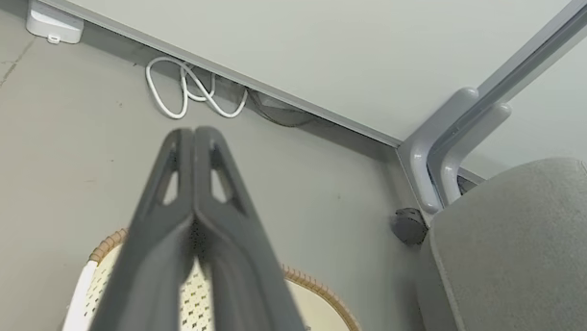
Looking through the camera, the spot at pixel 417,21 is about 786 mm away.
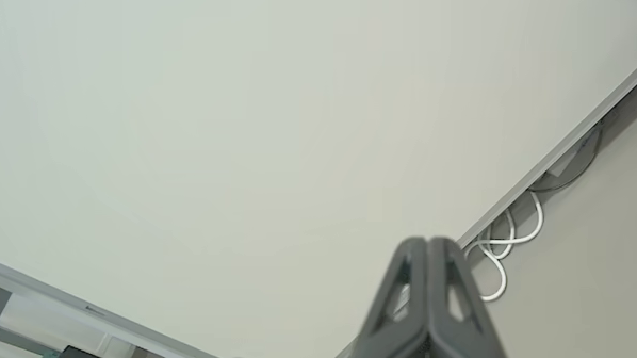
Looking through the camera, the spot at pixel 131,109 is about 779 mm away.
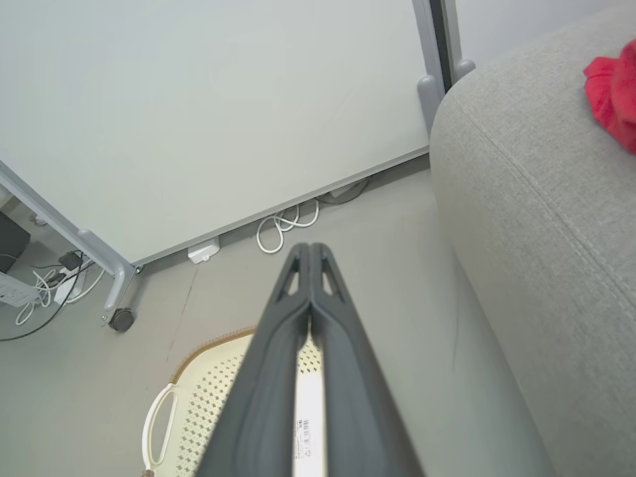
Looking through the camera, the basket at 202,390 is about 532 mm away.
